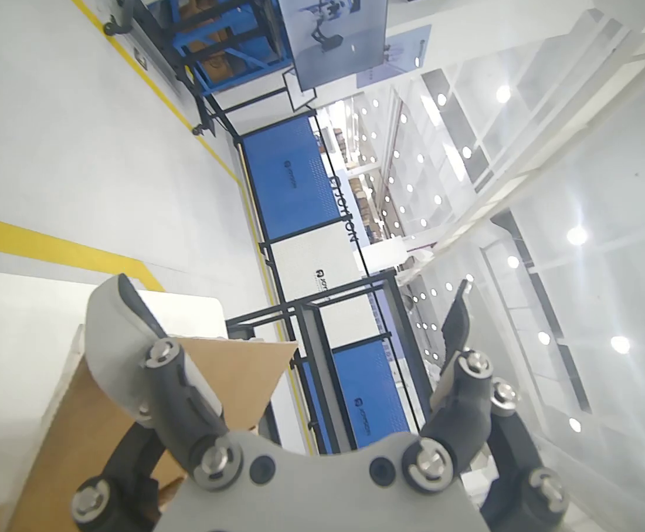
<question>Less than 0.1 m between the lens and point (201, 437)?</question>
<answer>yes</answer>
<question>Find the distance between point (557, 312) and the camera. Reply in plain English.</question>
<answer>Around 4.65 m.</answer>
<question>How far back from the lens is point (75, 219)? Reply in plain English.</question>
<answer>Around 1.04 m.</answer>
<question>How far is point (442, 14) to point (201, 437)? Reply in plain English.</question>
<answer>Roughly 3.29 m in a straight line.</answer>
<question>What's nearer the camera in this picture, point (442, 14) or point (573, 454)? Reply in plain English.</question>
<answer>Looks like point (442, 14).</answer>
